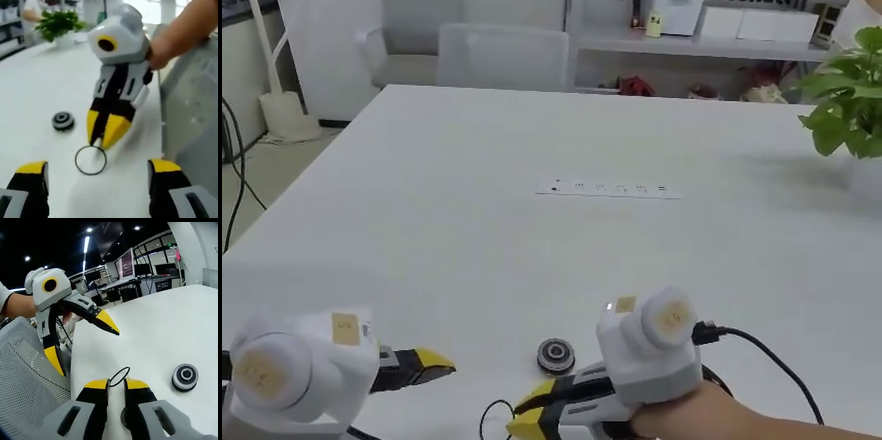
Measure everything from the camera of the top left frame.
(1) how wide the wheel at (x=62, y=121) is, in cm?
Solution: It's about 4.1 centimeters across.
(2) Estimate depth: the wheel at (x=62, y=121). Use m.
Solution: The camera is 0.227 meters from the wheel at (x=62, y=121).
